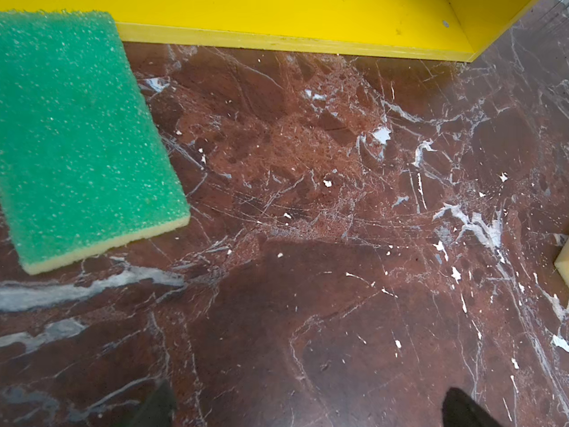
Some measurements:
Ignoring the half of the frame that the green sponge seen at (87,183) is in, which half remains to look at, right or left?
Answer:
right
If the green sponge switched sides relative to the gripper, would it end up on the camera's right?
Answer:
yes
